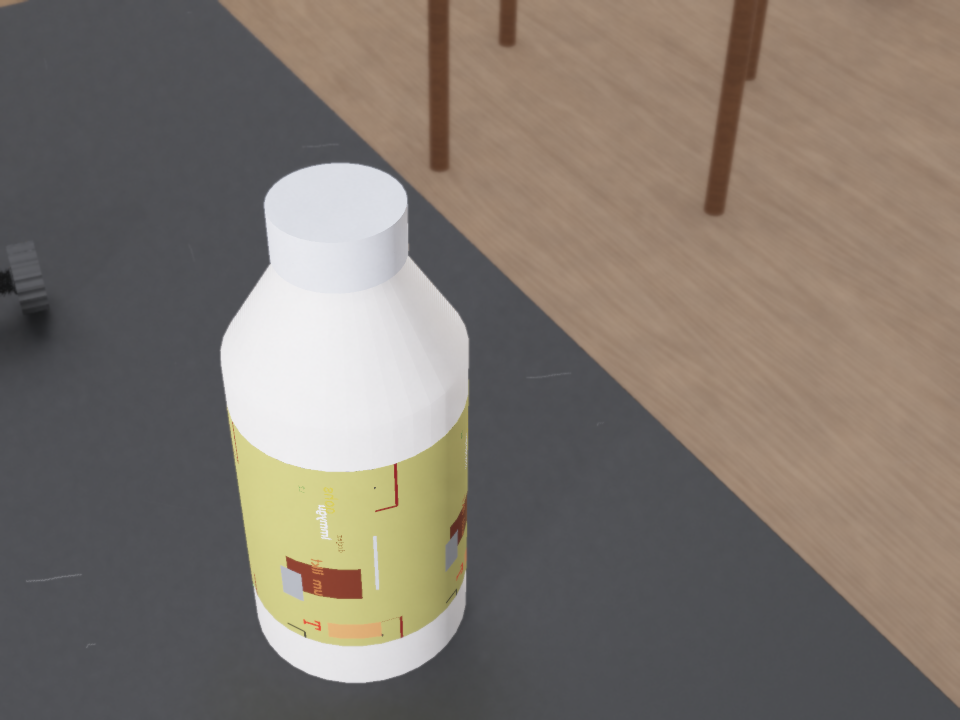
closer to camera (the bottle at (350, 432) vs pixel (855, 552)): bottle at (350, 432)
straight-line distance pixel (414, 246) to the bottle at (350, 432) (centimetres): 21
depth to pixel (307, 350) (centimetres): 28
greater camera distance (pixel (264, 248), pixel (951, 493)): pixel (951, 493)
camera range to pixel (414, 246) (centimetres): 49
